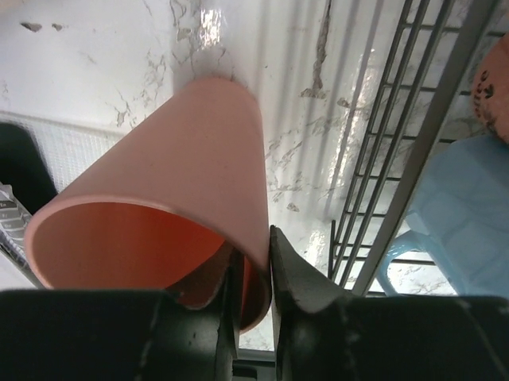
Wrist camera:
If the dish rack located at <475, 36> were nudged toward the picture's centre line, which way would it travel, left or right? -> left
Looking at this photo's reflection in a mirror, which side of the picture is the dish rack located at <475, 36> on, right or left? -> left
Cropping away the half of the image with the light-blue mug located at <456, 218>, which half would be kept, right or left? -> left
